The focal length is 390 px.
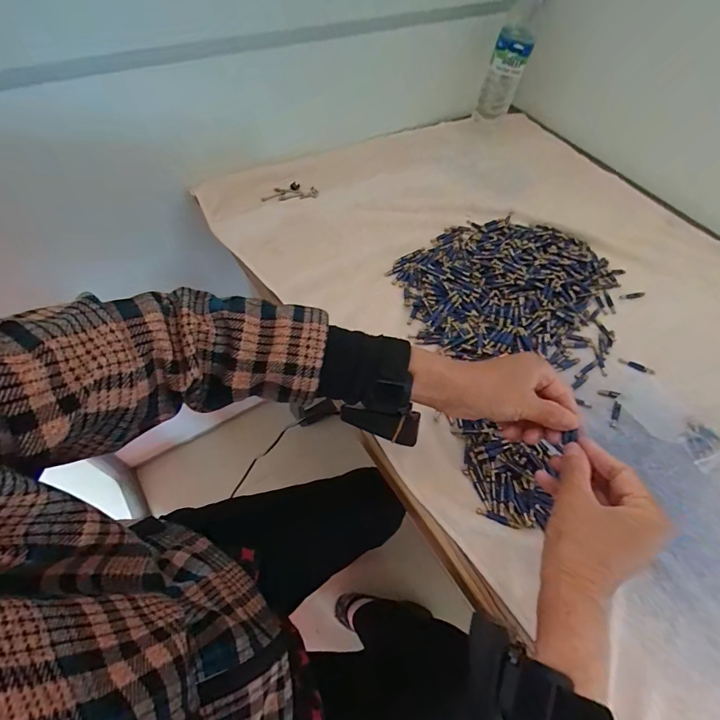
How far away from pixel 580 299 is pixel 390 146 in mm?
423

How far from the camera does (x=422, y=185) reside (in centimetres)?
63.1

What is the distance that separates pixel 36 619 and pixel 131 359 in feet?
0.455

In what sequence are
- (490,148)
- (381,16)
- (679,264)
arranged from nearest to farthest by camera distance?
(381,16) < (679,264) < (490,148)

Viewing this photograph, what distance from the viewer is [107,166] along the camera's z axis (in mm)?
585

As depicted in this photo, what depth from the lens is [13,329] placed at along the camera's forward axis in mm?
221

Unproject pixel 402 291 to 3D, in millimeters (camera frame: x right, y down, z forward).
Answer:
(56, -91, 514)

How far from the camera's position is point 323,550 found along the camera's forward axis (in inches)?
24.14

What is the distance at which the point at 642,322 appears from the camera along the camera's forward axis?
1.705ft

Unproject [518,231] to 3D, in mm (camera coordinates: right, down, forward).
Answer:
(240, -194, 591)

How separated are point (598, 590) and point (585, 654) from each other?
36mm

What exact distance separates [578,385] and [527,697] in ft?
1.052

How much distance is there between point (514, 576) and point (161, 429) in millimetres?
1034

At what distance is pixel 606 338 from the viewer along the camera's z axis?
496 mm

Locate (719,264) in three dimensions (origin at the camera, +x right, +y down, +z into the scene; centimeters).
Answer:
(53.1, -14.0, 57.7)

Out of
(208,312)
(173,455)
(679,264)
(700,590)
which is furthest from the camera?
(173,455)

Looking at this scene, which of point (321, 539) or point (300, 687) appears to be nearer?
point (300, 687)

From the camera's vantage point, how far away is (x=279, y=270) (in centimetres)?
50.7

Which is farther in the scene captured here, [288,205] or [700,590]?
[288,205]

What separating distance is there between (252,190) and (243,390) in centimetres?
41.1

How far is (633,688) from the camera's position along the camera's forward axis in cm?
29.7

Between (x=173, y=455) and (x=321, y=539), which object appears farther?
(x=173, y=455)

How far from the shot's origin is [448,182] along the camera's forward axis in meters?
0.644
